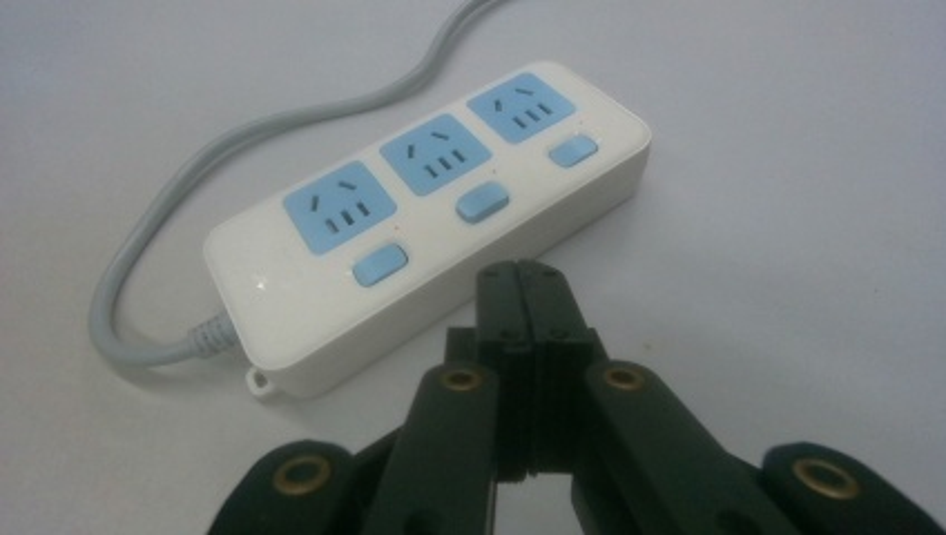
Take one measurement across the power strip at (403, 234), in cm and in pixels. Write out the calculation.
True size ≈ 16.5 cm
Edges: (235, 326), (629, 112)
Apparent size = √((629 - 235)² + (326 - 112)²) = 448 px
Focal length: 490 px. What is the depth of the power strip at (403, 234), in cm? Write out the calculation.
Distance from the camera = focal length × true size / apparent size = 490 × 16.5 / 448 = 18.0 cm
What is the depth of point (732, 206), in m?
0.201
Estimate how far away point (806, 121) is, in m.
0.223
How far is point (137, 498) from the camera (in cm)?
16.0
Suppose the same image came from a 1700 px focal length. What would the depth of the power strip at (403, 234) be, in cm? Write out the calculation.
Distance from the camera = focal length × true size / apparent size = 1700 × 16.5 / 448 = 62.6 cm
